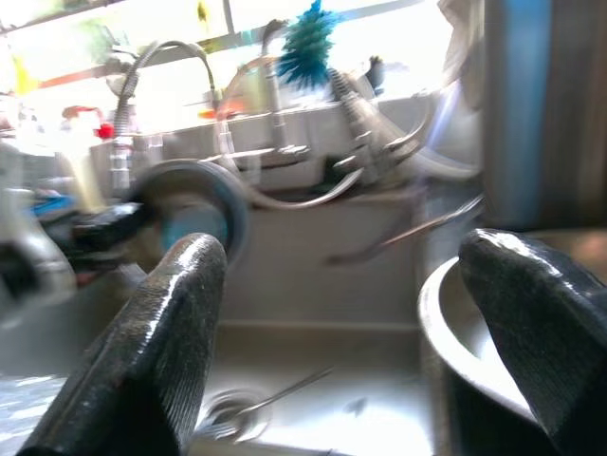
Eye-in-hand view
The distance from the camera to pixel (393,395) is 49.4 cm.
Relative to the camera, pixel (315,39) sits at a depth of 39.3 cm.
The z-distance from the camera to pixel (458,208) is 42.1 cm.
